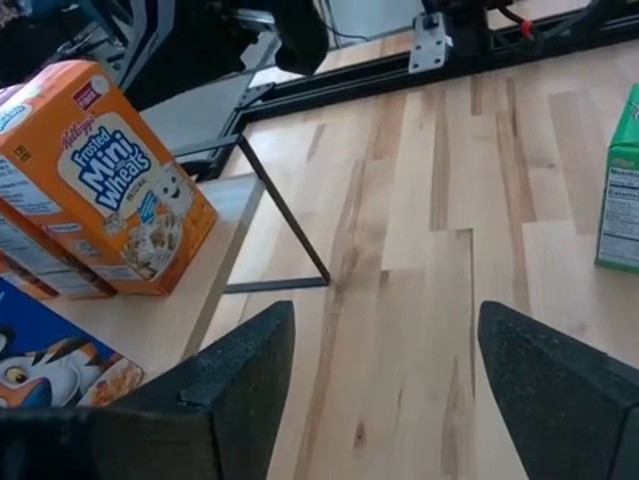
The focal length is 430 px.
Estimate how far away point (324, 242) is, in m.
0.47
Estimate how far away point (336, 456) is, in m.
0.32
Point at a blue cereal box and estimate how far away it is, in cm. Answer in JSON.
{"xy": [8, 358], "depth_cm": 17.5}
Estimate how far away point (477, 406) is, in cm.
31.1
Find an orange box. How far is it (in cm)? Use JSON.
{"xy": [65, 152], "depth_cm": 21.1}
